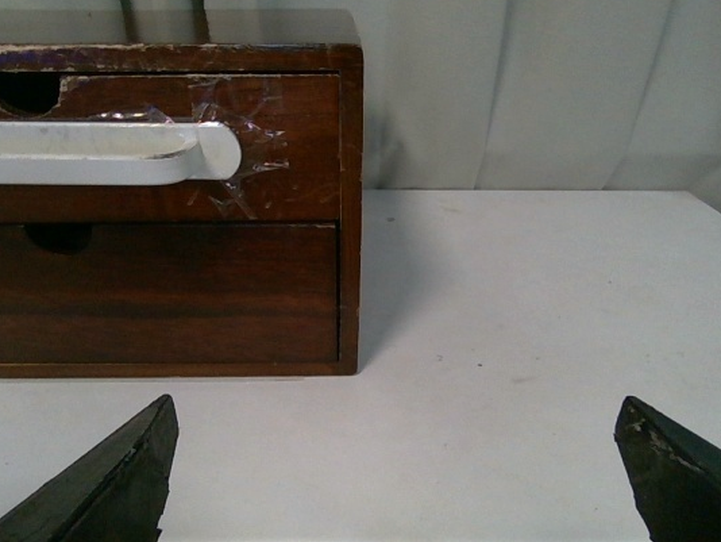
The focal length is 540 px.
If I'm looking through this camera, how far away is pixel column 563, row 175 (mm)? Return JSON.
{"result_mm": 668}
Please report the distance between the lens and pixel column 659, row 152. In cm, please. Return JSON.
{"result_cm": 65.2}
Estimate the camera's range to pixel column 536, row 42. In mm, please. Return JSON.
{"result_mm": 573}
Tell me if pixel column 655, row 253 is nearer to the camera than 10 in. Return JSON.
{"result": false}
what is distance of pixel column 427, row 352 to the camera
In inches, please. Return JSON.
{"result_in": 15.8}
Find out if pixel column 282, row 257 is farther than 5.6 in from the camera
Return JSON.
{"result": true}
